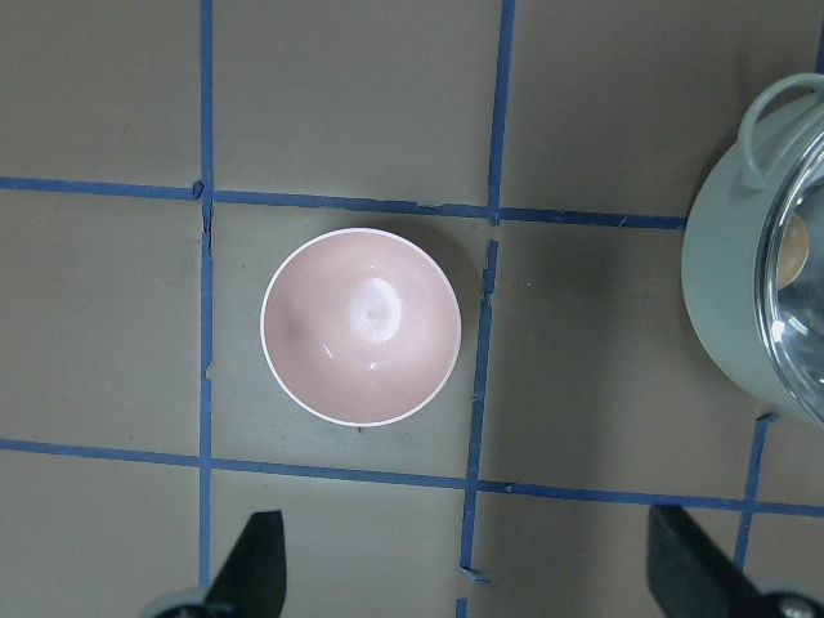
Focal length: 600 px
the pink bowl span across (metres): 0.153
